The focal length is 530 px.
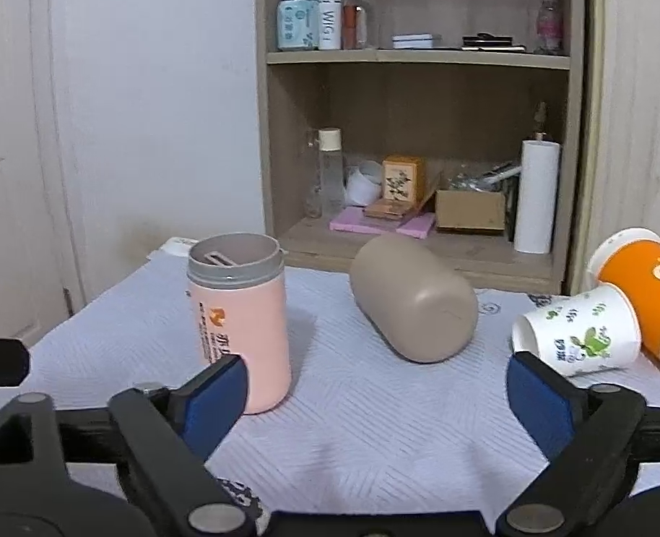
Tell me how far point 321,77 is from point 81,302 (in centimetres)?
106.5

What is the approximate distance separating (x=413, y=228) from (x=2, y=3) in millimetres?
1189

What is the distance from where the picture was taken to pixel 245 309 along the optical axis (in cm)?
31.8

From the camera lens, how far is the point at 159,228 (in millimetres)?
1446

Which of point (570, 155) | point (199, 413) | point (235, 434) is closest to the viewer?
point (199, 413)

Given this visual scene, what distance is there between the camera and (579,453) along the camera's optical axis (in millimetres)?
69

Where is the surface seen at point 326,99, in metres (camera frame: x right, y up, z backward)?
(-0.011, 0.332, -1.028)

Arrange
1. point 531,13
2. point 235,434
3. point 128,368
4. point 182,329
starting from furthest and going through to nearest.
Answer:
1. point 531,13
2. point 182,329
3. point 128,368
4. point 235,434

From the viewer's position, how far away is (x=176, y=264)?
1.975ft

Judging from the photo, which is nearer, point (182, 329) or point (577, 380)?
point (577, 380)

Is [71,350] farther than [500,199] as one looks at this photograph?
No

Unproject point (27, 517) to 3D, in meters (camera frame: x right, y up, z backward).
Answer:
(-0.038, -0.031, -0.054)

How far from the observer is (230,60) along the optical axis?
3.903 ft

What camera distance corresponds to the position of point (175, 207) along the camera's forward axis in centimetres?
139.8

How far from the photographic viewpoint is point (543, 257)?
805mm

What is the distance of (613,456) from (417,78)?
100.7 centimetres

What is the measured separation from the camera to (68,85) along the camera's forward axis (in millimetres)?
1360

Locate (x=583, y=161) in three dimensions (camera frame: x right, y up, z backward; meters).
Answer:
(0.344, 0.144, -0.665)

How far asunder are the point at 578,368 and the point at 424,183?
693 millimetres

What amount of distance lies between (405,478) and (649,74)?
56.4cm

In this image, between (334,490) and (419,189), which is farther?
(419,189)

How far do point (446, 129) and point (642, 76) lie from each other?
0.477m

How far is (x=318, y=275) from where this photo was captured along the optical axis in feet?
1.838
